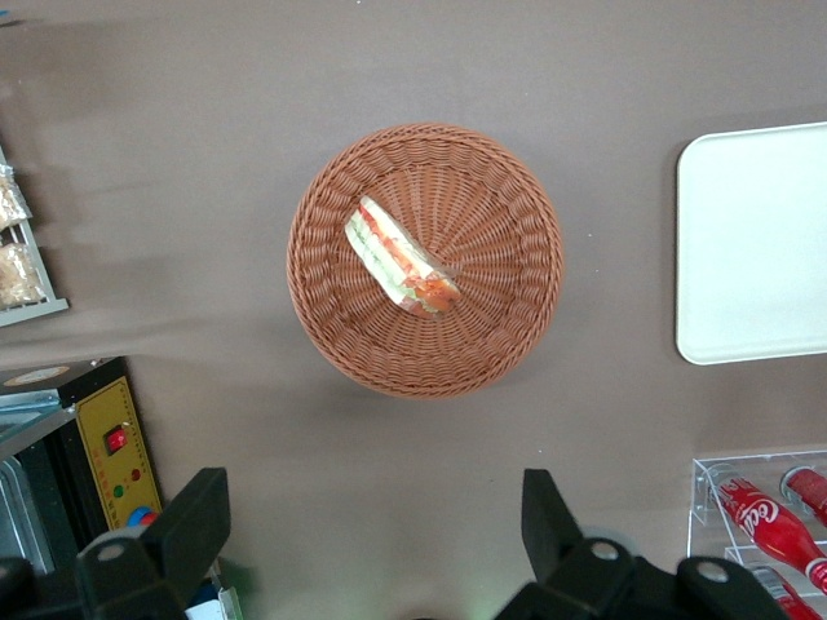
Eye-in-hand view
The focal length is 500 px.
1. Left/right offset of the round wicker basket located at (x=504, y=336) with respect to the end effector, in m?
0.114 m to the right
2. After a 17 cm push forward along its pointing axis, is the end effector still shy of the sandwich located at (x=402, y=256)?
Yep
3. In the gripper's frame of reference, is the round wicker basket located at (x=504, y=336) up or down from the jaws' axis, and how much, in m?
0.038 m down
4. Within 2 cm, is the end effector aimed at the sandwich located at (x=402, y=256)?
Nope
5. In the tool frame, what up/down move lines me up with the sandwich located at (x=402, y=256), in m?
0.056 m up
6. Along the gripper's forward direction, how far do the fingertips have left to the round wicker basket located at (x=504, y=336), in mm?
405 mm
